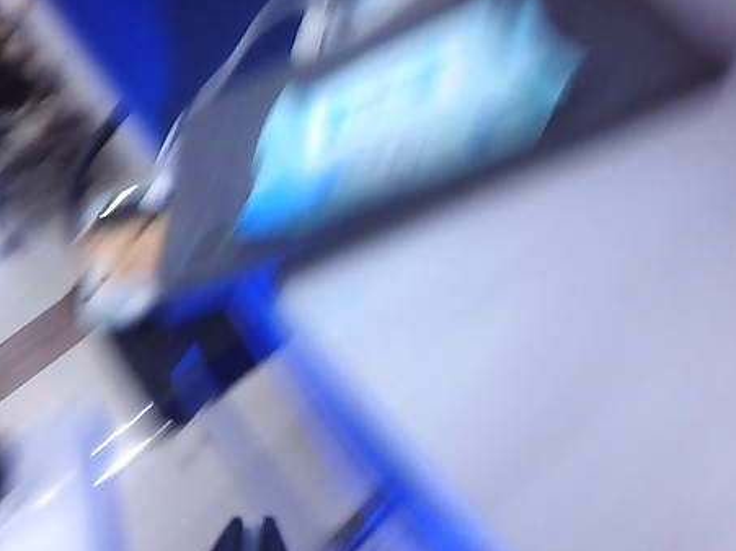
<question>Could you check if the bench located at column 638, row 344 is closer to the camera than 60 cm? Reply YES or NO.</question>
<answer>YES</answer>
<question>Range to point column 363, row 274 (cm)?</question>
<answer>49.0</answer>
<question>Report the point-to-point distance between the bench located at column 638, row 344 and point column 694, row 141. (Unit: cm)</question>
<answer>14.8</answer>
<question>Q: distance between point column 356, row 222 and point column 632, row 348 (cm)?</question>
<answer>20.4</answer>
